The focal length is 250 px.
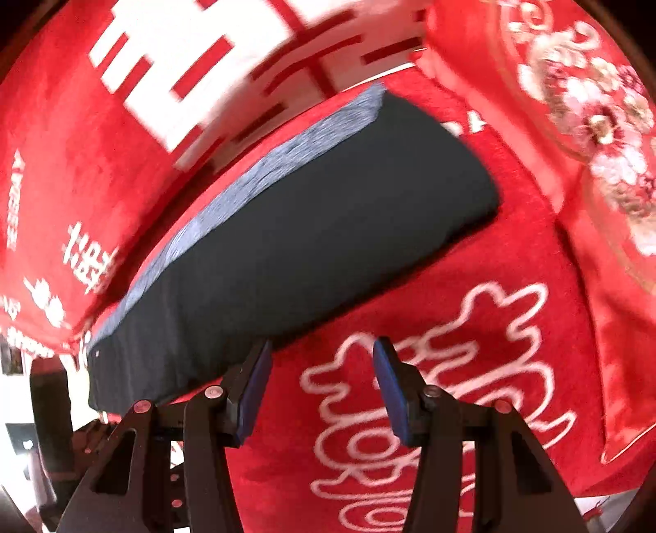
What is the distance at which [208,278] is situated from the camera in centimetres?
20.2

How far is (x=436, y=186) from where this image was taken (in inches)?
5.28

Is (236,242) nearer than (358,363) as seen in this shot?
No

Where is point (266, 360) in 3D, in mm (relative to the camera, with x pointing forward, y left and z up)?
(107, 26, -37)

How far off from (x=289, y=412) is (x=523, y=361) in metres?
0.15

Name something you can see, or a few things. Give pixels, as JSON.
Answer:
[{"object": "red embroidered pillow", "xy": [582, 123]}]

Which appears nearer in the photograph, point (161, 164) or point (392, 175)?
point (392, 175)

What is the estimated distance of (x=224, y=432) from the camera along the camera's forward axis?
0.06 metres

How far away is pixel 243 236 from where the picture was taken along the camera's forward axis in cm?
19.4

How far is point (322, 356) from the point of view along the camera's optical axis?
0.509 ft

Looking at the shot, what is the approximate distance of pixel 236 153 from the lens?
0.862ft

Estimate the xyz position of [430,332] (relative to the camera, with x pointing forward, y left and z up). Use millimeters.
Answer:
(129, -59, -30)

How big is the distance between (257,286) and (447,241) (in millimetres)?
131

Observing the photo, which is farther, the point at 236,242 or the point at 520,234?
the point at 236,242

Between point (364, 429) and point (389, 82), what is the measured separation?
0.28 metres

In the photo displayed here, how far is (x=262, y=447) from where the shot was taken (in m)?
0.16

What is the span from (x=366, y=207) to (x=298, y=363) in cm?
11.1

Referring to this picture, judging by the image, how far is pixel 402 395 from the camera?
0.07 meters
